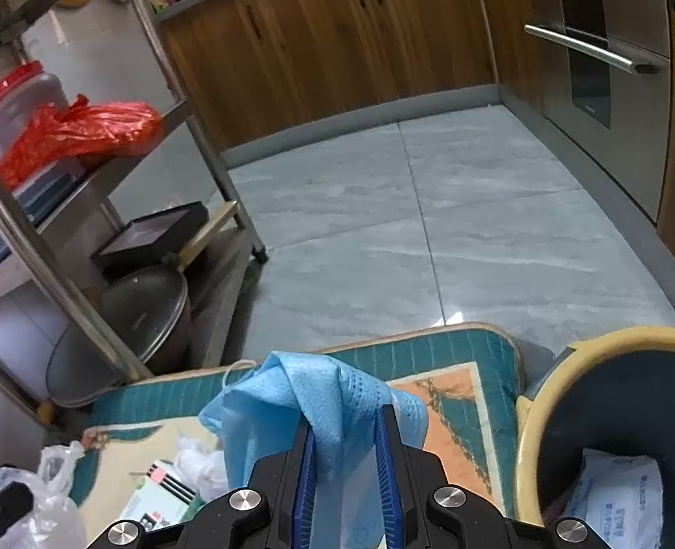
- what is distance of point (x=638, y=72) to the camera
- Roughly 446 millimetres
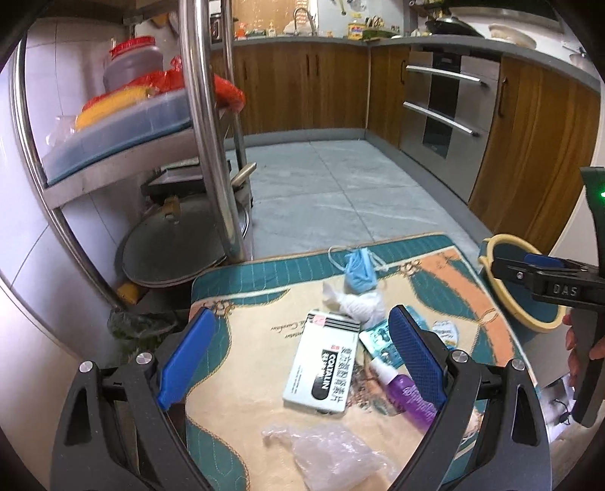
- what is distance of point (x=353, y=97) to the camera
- Roughly 1361 millimetres
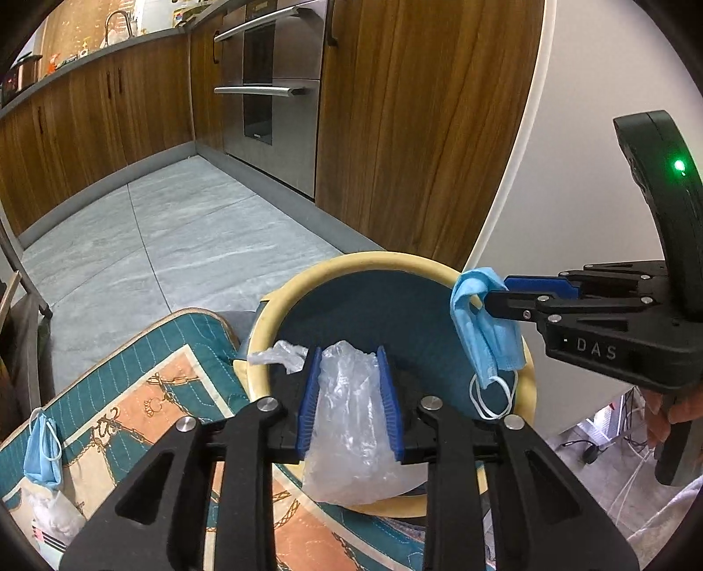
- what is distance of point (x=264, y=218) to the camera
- Roughly 800 millimetres
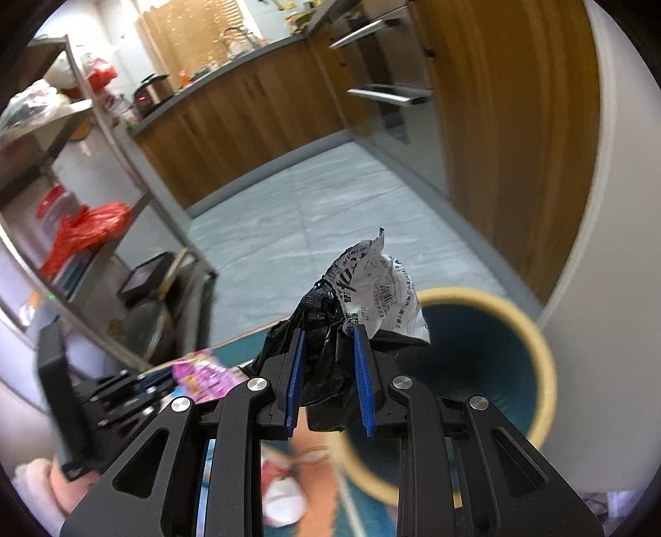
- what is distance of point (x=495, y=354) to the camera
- Roughly 292 millimetres
